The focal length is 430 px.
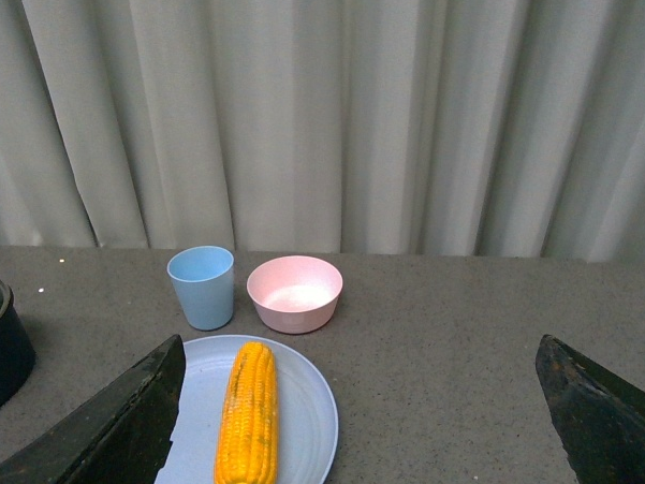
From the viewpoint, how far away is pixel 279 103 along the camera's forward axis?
0.571m

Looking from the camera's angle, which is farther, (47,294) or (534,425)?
(47,294)

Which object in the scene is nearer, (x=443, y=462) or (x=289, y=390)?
(x=443, y=462)

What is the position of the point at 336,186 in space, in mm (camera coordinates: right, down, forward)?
(21, -85, 654)

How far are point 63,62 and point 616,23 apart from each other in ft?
2.275

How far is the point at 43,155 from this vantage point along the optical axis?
61.4 cm

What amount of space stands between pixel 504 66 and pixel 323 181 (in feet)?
0.932

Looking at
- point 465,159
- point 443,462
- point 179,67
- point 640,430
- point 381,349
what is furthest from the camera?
point 465,159

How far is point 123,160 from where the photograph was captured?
630mm

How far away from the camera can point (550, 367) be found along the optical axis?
0.310 feet

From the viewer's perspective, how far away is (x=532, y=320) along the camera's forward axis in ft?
1.789

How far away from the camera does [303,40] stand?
52.9cm

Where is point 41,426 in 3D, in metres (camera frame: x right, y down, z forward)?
(-0.276, 0.181, 0.408)

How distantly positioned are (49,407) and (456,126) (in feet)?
1.999

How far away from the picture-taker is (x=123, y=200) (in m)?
0.654

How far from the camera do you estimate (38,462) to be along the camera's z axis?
0.061m

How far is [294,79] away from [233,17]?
0.346 feet

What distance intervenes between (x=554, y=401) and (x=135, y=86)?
62.8cm

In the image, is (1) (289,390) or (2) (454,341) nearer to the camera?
(1) (289,390)

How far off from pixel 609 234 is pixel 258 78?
56.4 cm

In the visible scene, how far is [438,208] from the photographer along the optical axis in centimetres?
68.9

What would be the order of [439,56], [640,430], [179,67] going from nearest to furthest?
[640,430] → [179,67] → [439,56]

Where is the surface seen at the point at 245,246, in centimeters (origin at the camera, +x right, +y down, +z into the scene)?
(-12.9, 0.7, 71.2)
